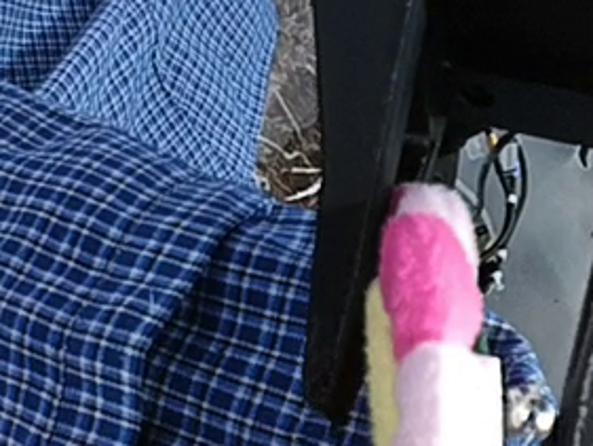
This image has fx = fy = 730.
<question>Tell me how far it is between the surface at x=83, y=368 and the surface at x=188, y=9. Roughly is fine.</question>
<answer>29cm.</answer>
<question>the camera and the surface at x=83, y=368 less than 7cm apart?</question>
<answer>No.</answer>
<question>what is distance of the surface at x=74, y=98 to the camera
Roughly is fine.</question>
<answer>34cm.</answer>
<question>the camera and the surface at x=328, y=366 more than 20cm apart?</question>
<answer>No.</answer>
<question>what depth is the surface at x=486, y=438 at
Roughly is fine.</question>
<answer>7cm.</answer>
